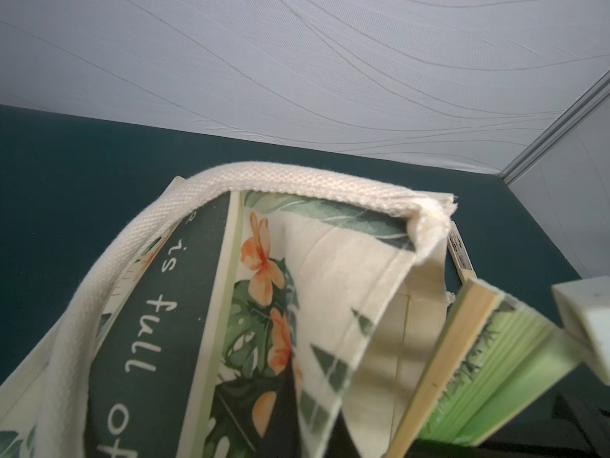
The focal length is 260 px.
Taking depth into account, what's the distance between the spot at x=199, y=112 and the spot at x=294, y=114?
0.178 m

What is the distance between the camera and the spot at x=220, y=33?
0.376 m

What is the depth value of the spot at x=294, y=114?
0.495 m

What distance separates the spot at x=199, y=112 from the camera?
0.466 m

